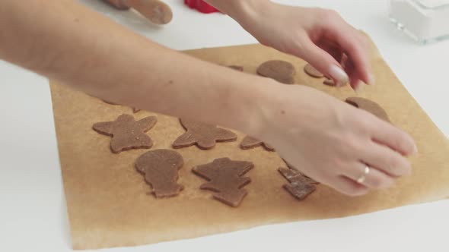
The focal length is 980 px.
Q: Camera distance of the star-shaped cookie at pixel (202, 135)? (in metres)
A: 1.060
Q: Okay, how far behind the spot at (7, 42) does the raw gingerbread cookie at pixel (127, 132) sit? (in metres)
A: 0.198
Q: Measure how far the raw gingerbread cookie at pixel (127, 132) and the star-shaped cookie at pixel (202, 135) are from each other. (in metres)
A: 0.082
